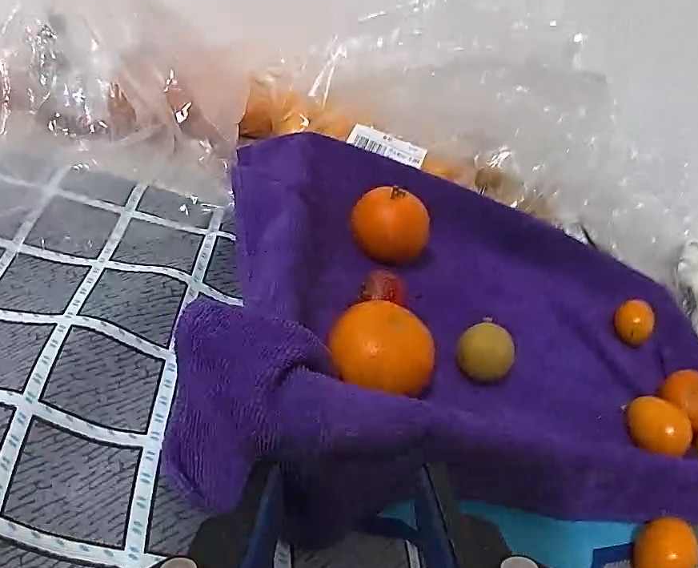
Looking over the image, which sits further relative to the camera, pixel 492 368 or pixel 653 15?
pixel 653 15

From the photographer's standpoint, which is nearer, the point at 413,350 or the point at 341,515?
the point at 341,515

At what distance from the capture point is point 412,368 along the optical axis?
0.561ft

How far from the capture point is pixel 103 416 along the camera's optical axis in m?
0.134

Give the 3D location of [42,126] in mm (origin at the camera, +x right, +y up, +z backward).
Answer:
(-158, 88, -213)

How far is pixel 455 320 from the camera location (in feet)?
0.816

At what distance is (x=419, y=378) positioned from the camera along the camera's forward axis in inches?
6.84

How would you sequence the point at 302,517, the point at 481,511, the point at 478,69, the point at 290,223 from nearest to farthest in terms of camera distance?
1. the point at 302,517
2. the point at 481,511
3. the point at 290,223
4. the point at 478,69

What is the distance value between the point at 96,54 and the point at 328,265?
188 mm

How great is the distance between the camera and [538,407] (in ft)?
0.713

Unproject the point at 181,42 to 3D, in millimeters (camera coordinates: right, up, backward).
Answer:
(-113, 170, -297)

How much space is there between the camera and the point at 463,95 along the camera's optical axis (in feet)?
1.301

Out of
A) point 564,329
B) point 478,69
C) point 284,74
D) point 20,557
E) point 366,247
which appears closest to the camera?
point 20,557

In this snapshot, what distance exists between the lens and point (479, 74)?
0.395m

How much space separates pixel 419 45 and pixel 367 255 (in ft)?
0.723

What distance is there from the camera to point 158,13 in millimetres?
285

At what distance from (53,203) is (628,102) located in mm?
525

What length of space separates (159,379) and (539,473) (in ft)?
0.443

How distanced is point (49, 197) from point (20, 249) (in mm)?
37

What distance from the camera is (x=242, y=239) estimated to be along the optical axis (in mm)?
207

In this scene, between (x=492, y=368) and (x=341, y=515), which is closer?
(x=341, y=515)

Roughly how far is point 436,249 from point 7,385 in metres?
0.246

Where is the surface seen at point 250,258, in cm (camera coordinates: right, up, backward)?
(-3.9, 1.1, -19.5)
